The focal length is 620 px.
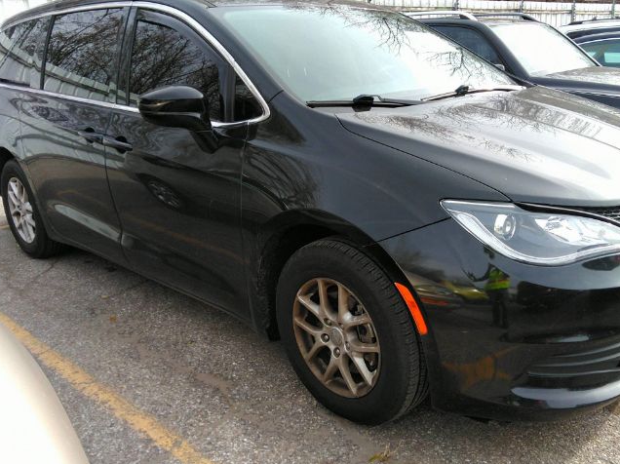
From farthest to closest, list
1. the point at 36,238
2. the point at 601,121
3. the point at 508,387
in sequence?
1. the point at 36,238
2. the point at 601,121
3. the point at 508,387

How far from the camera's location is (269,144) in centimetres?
260

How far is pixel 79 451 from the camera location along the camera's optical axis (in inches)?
54.1

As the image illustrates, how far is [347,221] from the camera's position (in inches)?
89.5

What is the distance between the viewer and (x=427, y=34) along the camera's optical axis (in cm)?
367

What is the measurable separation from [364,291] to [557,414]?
31.0 inches

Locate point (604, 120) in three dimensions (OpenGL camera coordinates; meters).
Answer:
(1.44, 0.54, -2.93)

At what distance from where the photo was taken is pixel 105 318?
3756 mm

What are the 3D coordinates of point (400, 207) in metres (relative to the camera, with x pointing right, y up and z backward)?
(0.32, 0.09, -2.16)

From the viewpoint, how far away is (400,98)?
286 centimetres

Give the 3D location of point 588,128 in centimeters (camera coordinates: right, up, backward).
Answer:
(126, 47, -273)

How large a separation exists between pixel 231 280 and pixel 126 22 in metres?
1.59

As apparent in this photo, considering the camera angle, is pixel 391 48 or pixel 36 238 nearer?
pixel 391 48

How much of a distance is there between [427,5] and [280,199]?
42.6 feet

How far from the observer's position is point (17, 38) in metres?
4.56

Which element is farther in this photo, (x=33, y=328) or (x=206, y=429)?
(x=33, y=328)

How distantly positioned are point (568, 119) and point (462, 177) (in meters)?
1.04

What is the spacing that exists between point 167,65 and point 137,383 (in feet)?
5.15

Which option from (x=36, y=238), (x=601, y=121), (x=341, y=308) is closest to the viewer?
(x=341, y=308)

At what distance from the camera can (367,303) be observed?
2275mm

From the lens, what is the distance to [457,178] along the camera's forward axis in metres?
2.12

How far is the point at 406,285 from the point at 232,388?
116 cm

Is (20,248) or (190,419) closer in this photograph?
(190,419)
